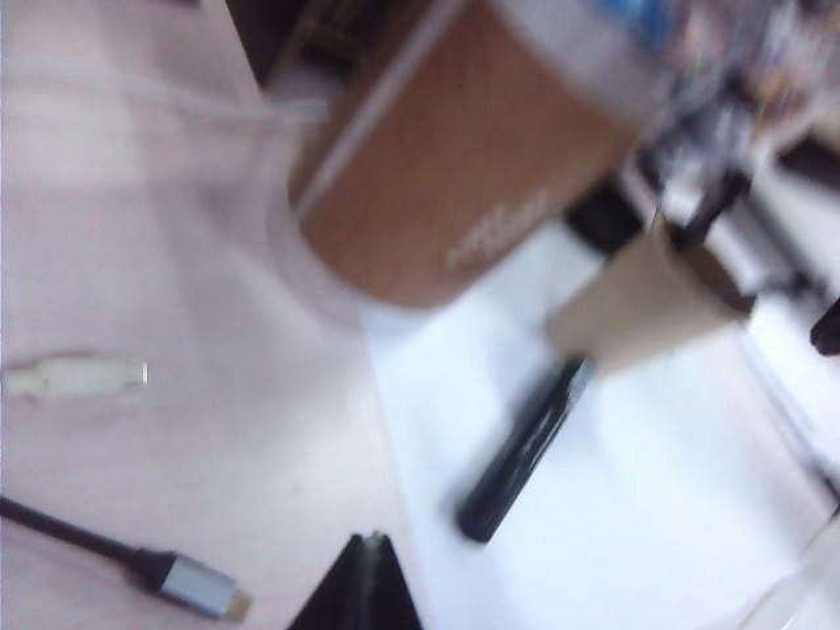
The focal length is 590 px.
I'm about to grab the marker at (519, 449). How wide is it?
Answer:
about 2cm
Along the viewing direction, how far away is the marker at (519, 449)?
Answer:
about 28cm
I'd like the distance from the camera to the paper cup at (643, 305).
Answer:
about 31cm
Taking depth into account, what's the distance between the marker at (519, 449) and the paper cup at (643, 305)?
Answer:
about 10cm
